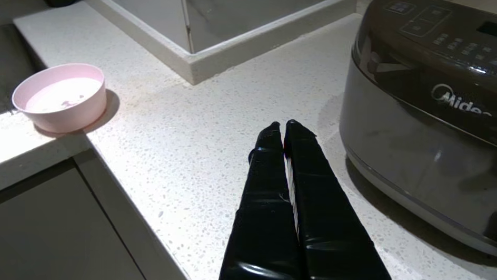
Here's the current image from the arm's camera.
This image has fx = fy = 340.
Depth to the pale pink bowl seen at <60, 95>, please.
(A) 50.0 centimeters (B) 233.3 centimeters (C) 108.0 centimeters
A
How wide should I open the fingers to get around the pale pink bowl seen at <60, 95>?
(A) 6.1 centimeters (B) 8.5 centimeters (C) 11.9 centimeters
C
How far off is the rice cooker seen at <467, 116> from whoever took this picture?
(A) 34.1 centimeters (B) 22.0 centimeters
B
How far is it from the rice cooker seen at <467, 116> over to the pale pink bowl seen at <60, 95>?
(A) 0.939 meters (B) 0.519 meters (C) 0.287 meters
B
